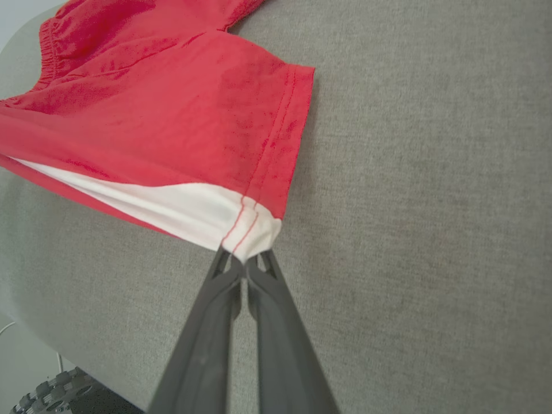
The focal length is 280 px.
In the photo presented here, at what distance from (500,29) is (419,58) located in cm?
4.6

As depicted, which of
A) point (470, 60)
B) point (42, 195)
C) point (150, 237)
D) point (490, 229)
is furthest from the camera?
point (42, 195)

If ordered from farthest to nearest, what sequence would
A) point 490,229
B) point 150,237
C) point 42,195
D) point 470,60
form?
point 42,195 > point 150,237 > point 470,60 > point 490,229

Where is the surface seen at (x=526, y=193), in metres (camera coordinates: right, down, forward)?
(0.121, -0.006, 0.143)

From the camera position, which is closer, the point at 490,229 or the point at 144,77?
the point at 490,229

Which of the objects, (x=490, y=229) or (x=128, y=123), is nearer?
(x=490, y=229)

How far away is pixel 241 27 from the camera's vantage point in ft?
0.796

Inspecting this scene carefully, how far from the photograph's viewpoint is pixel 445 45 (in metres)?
0.180

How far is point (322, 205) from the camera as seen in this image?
175mm

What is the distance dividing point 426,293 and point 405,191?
5.5 centimetres

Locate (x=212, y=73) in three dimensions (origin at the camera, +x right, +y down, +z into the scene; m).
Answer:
(-0.048, -0.098, 0.208)

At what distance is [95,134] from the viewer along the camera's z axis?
8.07 inches

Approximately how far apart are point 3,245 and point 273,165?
346mm

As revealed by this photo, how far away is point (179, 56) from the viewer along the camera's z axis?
236mm

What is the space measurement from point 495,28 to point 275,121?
139 millimetres

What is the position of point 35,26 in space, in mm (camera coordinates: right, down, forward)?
(-397, -300, 433)

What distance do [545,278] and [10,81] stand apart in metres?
0.627

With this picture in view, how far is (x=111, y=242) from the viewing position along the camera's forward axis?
228mm

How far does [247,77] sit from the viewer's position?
0.661ft

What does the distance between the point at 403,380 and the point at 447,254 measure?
68mm

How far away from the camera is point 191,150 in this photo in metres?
0.187

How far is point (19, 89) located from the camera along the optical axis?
361mm
